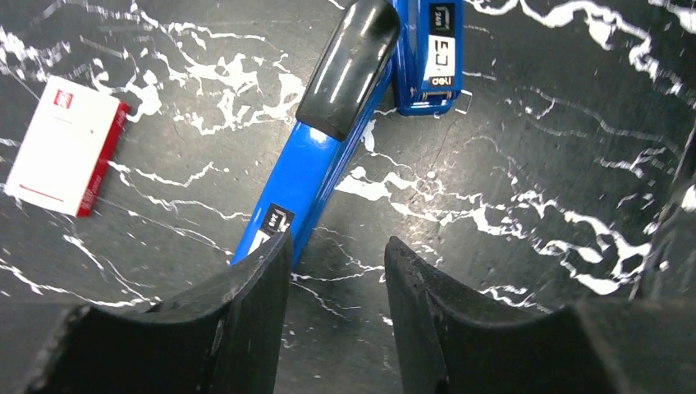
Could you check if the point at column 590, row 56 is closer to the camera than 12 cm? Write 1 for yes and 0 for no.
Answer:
0
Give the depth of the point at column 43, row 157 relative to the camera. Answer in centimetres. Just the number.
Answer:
18.9
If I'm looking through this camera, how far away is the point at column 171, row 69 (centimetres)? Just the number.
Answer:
20.6
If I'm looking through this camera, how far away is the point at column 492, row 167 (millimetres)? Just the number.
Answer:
214
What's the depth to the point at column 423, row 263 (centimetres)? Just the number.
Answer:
11.2
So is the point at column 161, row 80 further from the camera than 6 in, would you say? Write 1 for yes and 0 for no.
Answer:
1
